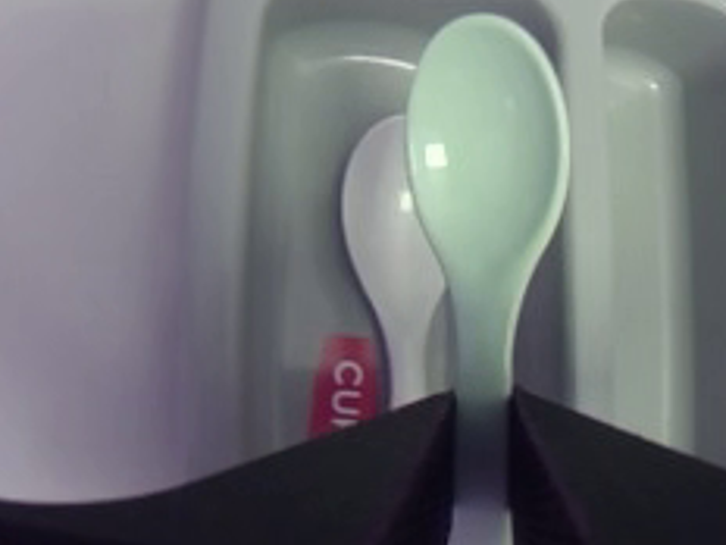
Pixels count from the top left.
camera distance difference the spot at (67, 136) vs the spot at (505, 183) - 49 mm.
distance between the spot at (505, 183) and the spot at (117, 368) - 93 mm.
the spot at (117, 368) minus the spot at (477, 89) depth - 44 mm.
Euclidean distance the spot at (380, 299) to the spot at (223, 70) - 58 mm.
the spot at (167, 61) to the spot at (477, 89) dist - 83 mm.
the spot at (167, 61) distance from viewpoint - 153 mm.
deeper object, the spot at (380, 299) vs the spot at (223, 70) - The spot at (380, 299).
